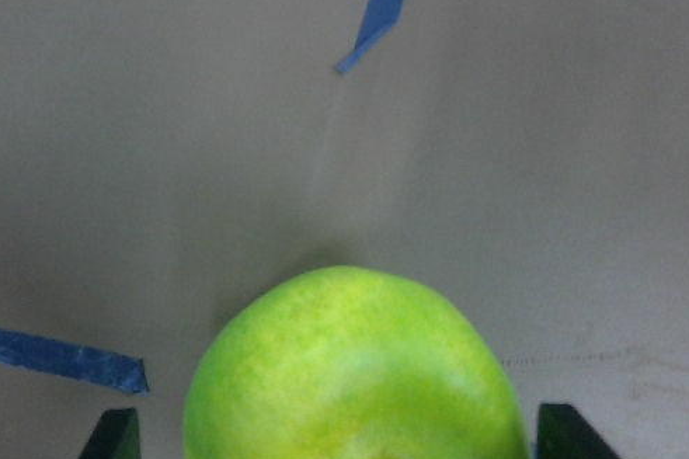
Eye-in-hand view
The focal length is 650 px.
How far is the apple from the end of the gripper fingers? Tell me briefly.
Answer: Approximately 1.1 inches.
